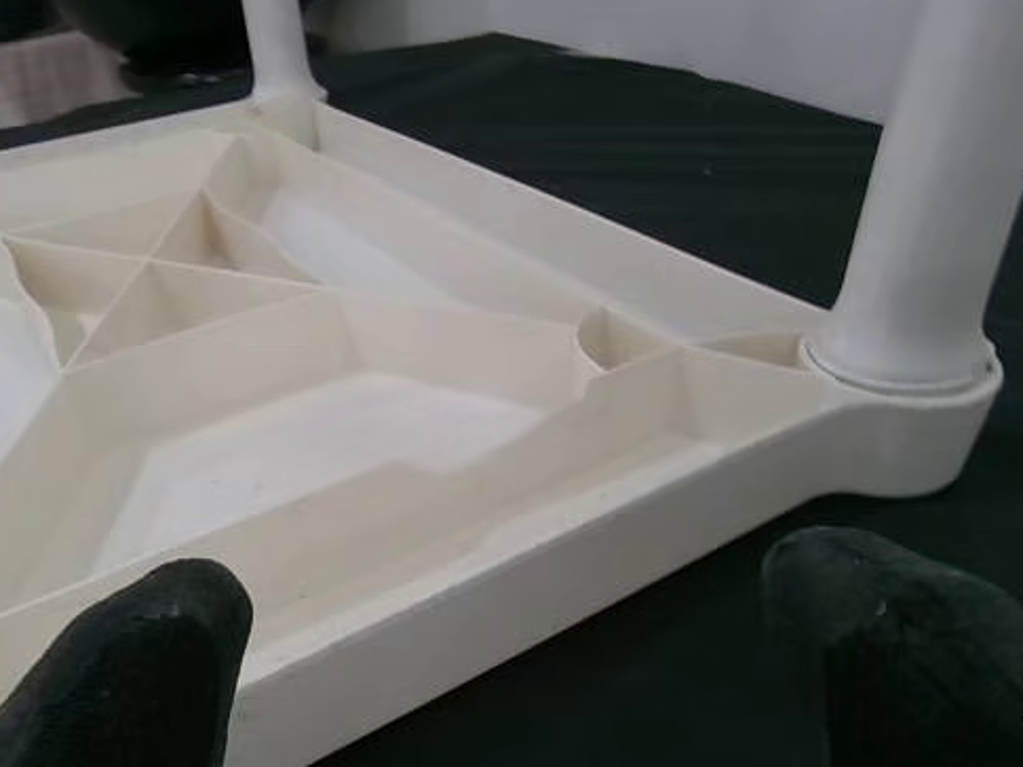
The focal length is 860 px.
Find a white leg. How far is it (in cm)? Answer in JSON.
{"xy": [992, 38], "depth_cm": 19.3}
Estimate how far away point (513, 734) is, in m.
0.207
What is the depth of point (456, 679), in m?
0.204
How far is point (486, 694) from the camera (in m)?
0.216
